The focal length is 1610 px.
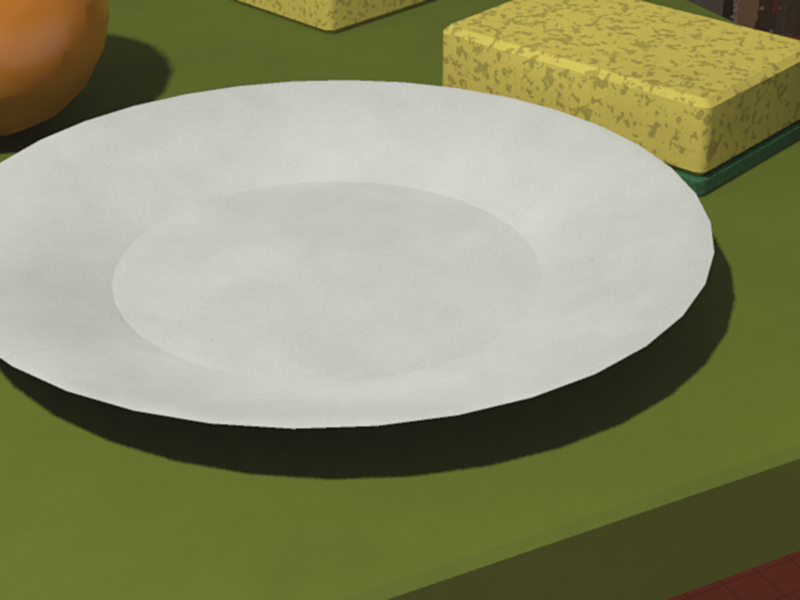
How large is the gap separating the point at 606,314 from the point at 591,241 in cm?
4.5

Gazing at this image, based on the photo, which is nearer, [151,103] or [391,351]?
[391,351]

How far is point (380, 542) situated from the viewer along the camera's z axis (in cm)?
31.9

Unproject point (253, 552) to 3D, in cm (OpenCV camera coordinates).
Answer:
(-2.9, 5.0, 31.6)

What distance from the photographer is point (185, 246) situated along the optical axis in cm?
42.4

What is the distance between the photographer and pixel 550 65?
0.477 metres

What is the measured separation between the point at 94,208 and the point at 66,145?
0.091 feet

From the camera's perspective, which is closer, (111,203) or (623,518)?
(623,518)

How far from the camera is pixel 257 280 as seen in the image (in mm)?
407

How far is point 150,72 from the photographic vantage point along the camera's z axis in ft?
1.799

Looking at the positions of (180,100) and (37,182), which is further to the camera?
(180,100)

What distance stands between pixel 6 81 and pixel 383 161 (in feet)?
0.363

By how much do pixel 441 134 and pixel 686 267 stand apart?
11.0cm

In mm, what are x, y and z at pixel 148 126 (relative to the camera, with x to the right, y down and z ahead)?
(-73, -50, 465)

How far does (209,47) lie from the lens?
1.870 feet

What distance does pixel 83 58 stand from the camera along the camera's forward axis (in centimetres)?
48.0

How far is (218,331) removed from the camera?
1.263 feet
